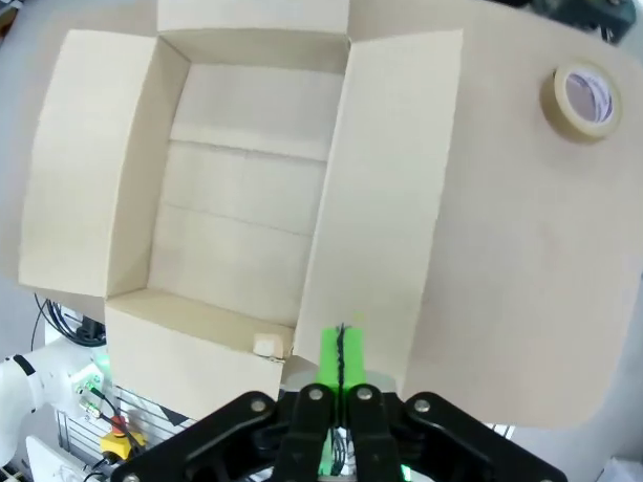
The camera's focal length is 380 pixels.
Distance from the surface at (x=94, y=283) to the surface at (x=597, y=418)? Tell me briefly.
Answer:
Around 185.9 cm.
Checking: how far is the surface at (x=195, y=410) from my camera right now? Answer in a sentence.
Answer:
I'd say 41.0 cm.
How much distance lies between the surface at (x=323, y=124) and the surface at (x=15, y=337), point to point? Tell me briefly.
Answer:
roughly 220.2 cm
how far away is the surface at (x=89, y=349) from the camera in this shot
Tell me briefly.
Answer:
Depth: 68.8 cm.
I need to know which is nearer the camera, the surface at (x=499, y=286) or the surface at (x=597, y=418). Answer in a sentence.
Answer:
It looks like the surface at (x=499, y=286) is nearer.
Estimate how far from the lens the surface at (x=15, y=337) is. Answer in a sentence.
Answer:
It's about 158.3 cm away.
